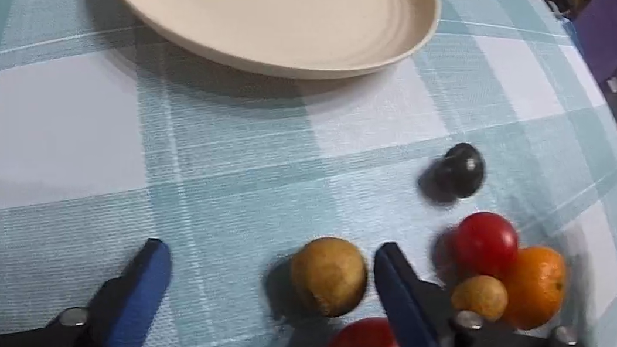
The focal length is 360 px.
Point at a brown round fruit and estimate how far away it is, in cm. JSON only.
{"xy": [329, 276], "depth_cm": 12.3}
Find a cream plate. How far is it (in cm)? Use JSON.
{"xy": [282, 30], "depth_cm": 20.1}
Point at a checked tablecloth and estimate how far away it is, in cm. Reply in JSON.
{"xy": [47, 136], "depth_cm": 14.9}
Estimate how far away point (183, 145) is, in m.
0.162
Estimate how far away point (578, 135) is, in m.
0.244
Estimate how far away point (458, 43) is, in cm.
24.3
